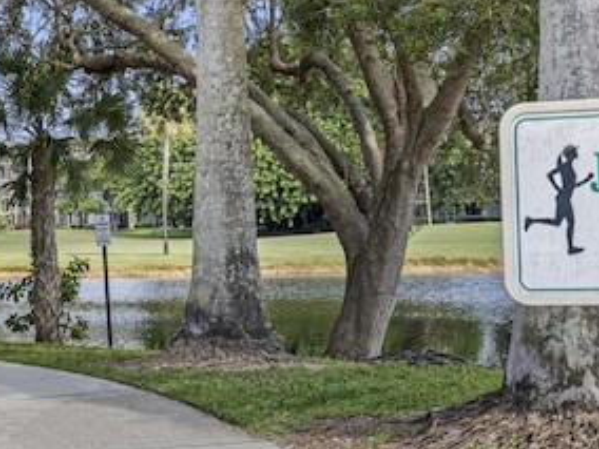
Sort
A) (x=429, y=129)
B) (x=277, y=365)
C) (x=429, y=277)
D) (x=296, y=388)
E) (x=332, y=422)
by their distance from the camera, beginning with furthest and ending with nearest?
(x=429, y=277)
(x=429, y=129)
(x=277, y=365)
(x=296, y=388)
(x=332, y=422)

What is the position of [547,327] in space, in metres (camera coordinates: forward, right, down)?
(5.79, 1.22, 0.51)

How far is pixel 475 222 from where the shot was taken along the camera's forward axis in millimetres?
79075

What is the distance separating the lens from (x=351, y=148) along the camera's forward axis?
28.5m

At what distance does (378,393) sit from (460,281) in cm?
3108

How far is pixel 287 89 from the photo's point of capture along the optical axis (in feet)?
63.4

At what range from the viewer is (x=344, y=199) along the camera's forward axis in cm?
1555

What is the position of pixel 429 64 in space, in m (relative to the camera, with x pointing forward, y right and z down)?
(15.46, 1.71, -2.12)

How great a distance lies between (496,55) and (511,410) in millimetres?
9713

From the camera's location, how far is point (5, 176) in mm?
18107

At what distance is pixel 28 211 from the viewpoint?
19.1 meters

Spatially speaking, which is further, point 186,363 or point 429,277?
point 429,277

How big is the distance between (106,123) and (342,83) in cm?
348

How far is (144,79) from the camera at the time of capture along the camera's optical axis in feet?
61.2

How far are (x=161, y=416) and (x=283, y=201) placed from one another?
61.1m

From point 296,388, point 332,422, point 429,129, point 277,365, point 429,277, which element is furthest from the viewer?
point 429,277

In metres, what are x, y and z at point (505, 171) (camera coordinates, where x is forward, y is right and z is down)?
(3.89, 0.68, -0.17)

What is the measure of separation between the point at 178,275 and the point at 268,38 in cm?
2859

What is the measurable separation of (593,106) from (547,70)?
213cm

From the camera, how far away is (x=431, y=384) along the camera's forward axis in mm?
9026

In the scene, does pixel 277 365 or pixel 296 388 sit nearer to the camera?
pixel 296 388

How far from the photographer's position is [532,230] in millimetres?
3854

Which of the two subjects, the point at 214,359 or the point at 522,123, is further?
the point at 214,359
